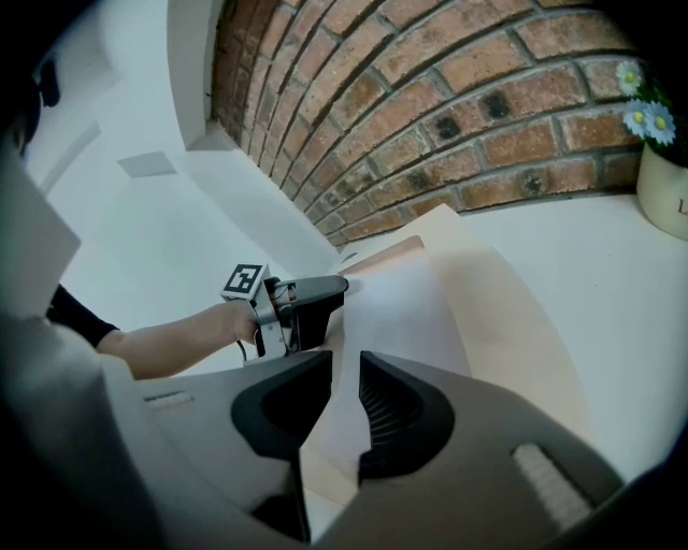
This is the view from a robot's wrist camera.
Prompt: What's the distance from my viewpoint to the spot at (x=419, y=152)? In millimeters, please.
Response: 215 millimeters

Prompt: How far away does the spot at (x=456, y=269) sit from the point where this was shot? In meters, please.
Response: 0.13 meters

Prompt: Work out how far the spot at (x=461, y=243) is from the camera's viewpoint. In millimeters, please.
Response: 144 millimeters

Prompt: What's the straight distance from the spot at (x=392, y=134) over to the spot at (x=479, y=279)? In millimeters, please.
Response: 256 millimeters

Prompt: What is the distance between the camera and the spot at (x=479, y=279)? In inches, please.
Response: 4 inches

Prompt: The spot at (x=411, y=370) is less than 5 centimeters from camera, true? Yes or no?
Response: no

